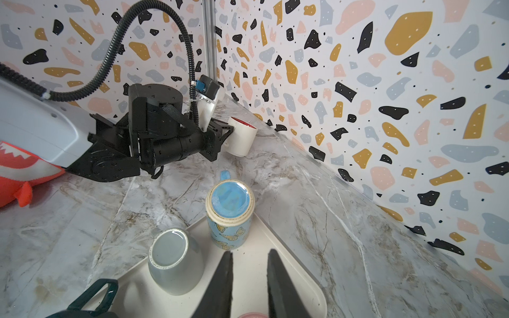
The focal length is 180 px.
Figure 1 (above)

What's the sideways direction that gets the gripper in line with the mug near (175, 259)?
left
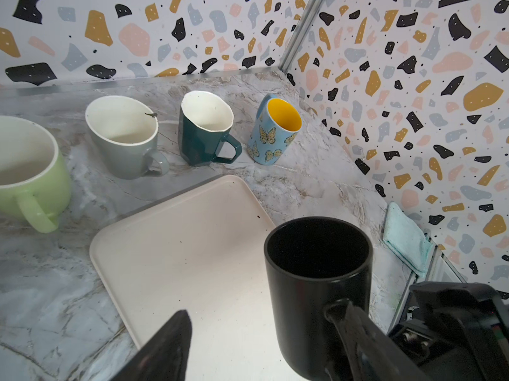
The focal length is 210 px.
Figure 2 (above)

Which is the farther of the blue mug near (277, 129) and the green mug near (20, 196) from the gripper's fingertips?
blue mug
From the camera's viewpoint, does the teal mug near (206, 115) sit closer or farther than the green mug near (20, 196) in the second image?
farther
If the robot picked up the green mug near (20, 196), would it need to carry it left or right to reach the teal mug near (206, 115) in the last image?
right
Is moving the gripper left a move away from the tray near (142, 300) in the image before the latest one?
no
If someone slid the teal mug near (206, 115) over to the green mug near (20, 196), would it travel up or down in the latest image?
down
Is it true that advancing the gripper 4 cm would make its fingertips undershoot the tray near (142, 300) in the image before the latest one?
yes
